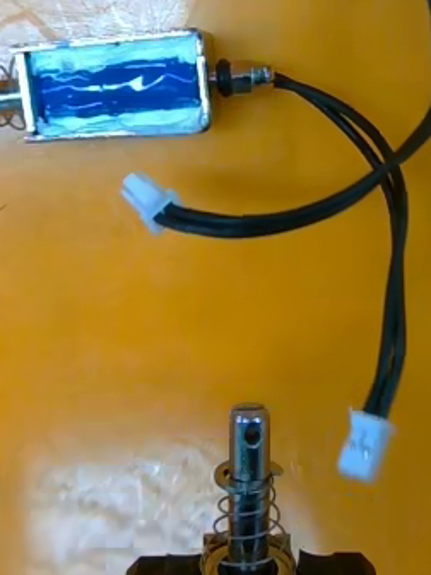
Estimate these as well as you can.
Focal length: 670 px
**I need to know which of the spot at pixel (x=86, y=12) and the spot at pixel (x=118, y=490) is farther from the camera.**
The spot at pixel (x=118, y=490)

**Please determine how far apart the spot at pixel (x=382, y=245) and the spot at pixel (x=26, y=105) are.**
Around 66 mm

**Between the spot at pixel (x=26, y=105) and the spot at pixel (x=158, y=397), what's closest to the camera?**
The spot at pixel (x=26, y=105)

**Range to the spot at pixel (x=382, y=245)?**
Around 123 mm

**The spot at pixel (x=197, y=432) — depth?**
Around 139 mm

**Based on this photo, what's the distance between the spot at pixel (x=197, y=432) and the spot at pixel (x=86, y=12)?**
Around 82 mm

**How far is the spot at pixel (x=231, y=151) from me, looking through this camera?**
Around 119 mm

